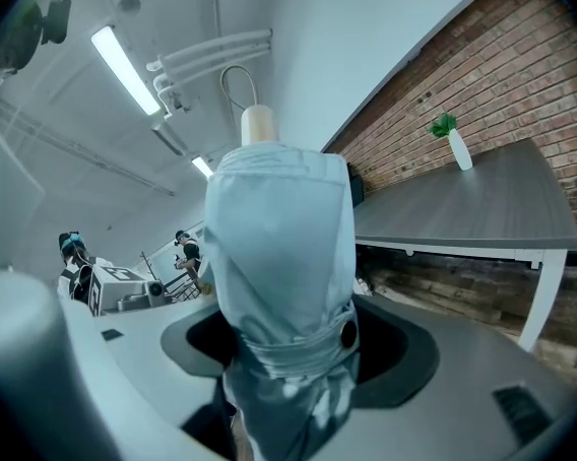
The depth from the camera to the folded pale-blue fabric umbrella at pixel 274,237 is 2.9 inches.
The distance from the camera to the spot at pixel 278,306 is 3.0 inches.
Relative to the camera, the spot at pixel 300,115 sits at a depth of 60.7 inches.
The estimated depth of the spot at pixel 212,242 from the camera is 3.0 inches.
